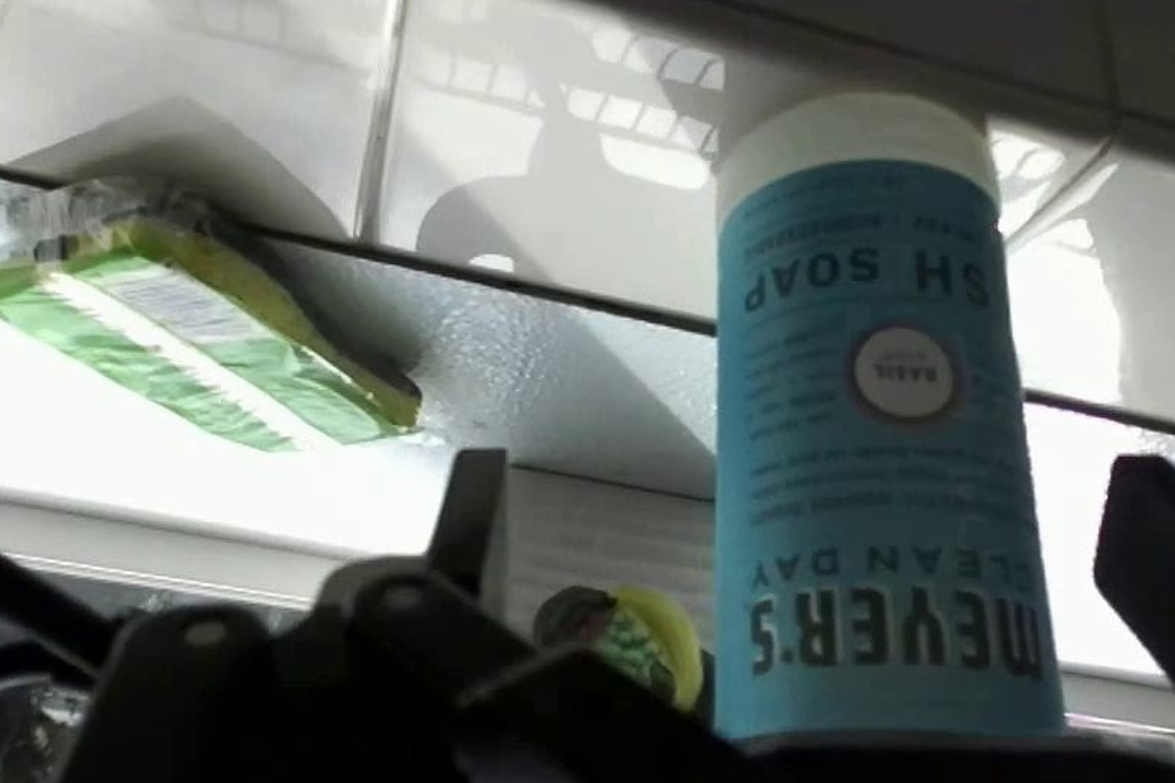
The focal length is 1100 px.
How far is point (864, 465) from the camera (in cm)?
19.7
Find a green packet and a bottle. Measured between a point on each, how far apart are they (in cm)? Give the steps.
Green packet: pixel (137, 280), depth ≈ 28.1 cm
Bottle: pixel (885, 637), depth ≈ 18.4 cm
Gap across the image ≈ 17.8 cm
Depth gap = 28.1 - 18.4 = 9.7 cm
Distance = √(gap across the image² + depth gap²) = √(17.8² + 9.7²) = 20.3 cm
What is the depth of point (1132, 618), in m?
0.15
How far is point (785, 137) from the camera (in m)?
0.23
